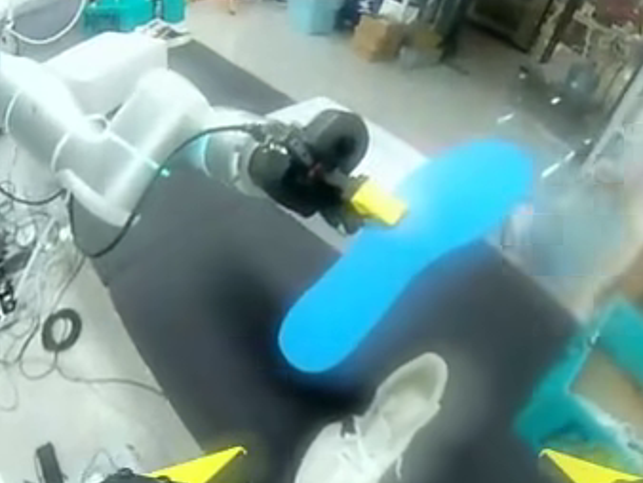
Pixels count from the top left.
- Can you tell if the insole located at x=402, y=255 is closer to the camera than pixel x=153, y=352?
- yes
